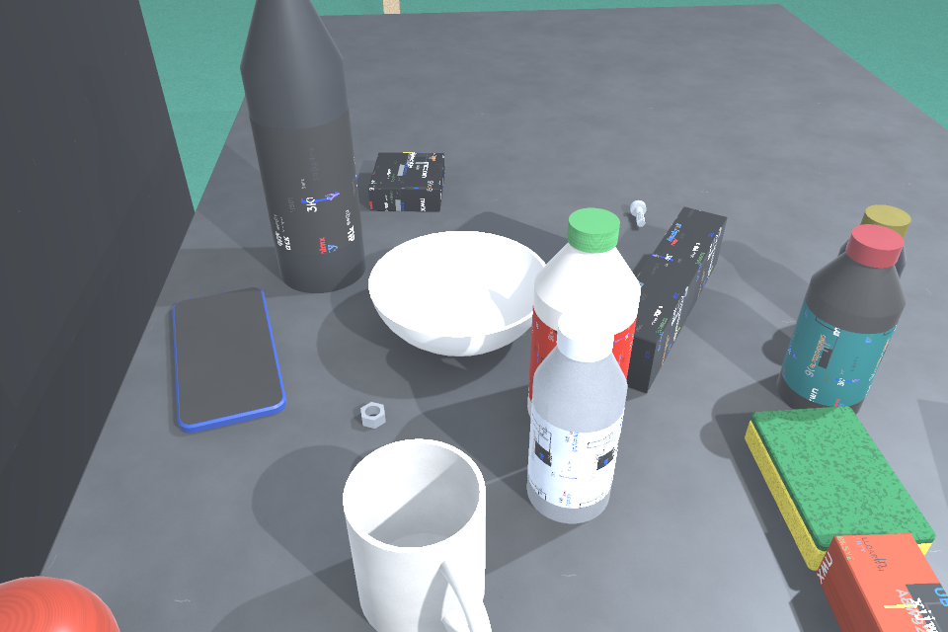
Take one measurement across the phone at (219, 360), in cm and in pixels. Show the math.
True size ≈ 7.3 cm
Endpoints: (175, 369), (275, 349)
Apparent size = sqrt((275 - 175)^2 + (369 - 349)^2) = 102 px
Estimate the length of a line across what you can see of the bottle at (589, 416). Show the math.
True size ≈ 5.0 cm
Endpoints: (532, 412), (622, 419)
Apparent size = sqrt((622 - 532)^2 + (419 - 412)^2) = 90 px
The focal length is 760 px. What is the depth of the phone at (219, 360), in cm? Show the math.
Depth = focal length * true size / apparent size = 760 * 7.3 / 102 = 54.4 cm
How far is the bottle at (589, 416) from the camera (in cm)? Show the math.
Depth = focal length * true size / apparent size = 760 * 5.0 / 90 = 42.2 cm
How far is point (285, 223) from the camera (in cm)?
61.3
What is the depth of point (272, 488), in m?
0.485
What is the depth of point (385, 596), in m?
0.379
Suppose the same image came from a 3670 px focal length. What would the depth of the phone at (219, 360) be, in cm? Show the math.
Depth = focal length * true size / apparent size = 3670 * 7.3 / 102 = 262.7 cm
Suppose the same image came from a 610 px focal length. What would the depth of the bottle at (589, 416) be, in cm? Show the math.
Depth = focal length * true size / apparent size = 610 * 5.0 / 90 = 33.9 cm
